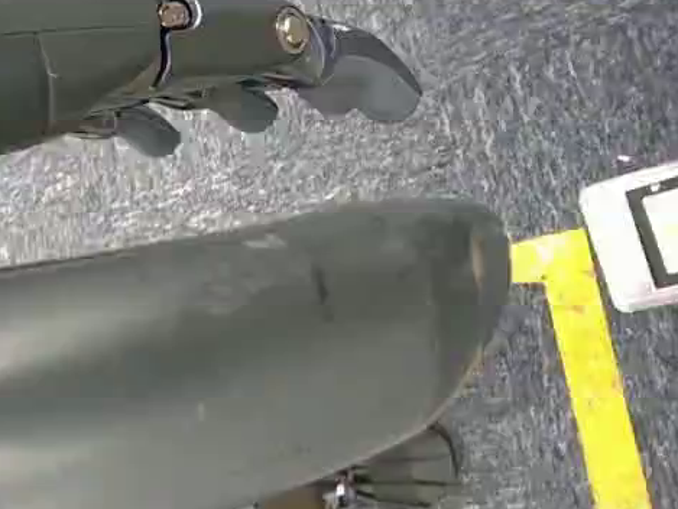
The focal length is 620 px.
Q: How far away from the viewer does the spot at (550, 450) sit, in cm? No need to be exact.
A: 63 cm
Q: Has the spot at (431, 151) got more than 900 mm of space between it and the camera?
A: no
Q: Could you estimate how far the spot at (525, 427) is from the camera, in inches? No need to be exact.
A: 25 in
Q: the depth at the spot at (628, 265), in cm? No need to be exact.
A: 62 cm
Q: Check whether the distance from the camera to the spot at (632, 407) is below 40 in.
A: yes
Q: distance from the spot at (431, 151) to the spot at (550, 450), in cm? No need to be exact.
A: 32 cm
